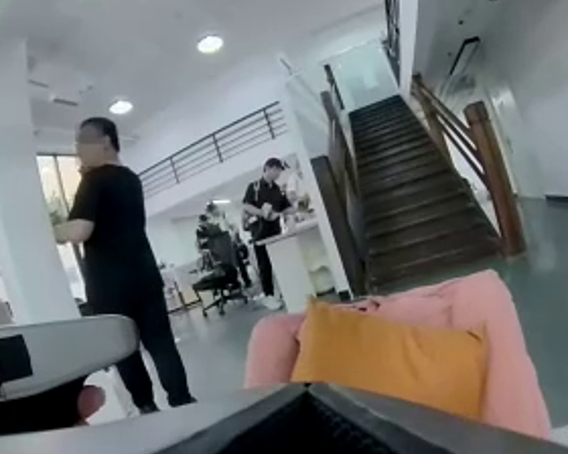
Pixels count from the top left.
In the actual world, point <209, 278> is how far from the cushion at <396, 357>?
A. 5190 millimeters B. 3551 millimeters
B

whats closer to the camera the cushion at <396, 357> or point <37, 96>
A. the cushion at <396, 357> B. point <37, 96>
A

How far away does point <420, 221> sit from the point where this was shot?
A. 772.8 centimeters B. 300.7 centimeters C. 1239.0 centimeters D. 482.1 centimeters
B

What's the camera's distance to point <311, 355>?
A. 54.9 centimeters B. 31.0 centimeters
A

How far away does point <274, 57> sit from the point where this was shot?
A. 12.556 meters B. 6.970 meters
B

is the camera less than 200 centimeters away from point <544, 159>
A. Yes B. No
B

